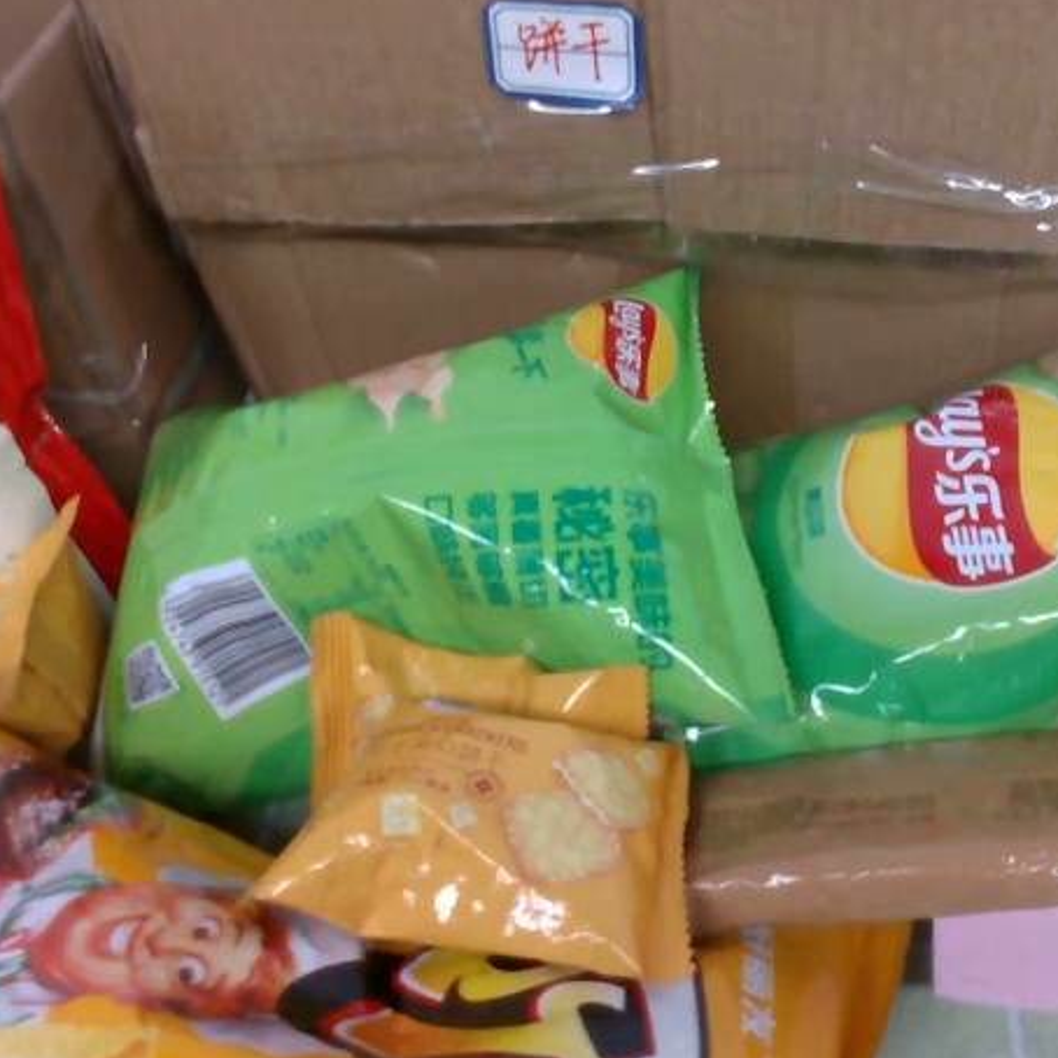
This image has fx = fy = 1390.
Question: The big yellow snack bag at 31,628 from the orange pack at 476,830, distance? (Unit: inches)
Answer: 6.0 inches

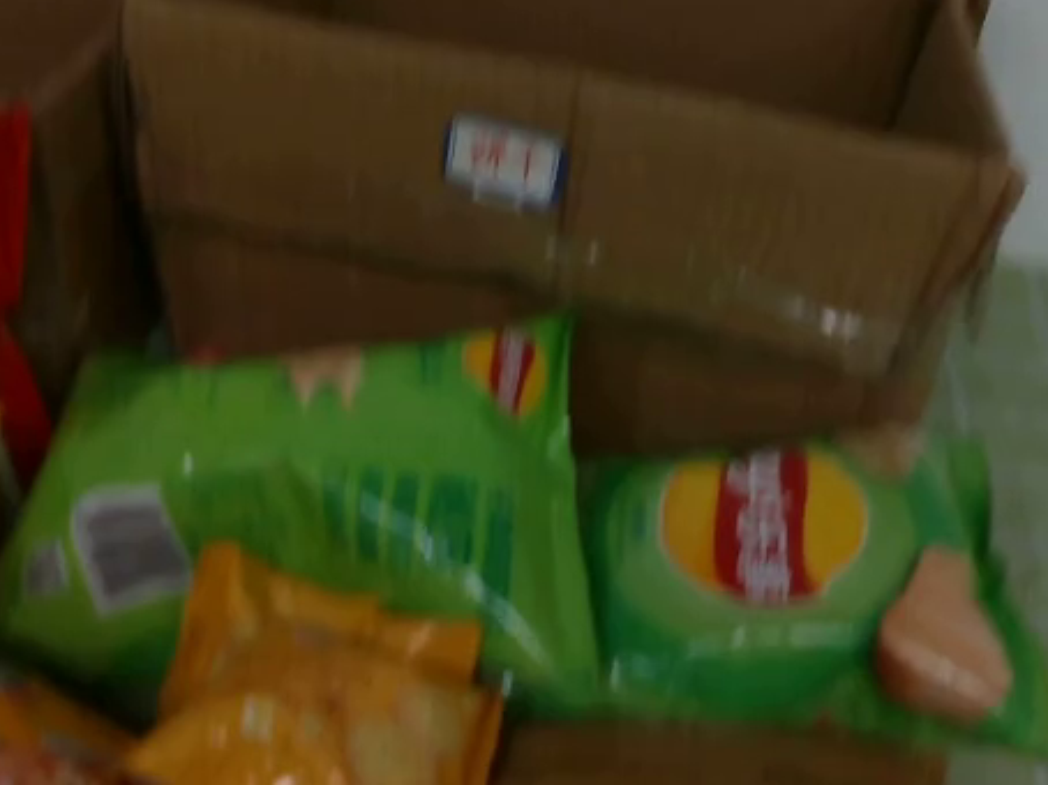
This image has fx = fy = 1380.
Question: The bag at 813,582 from the box at 439,102, distance? (Unit: inches)
Answer: 7.3 inches

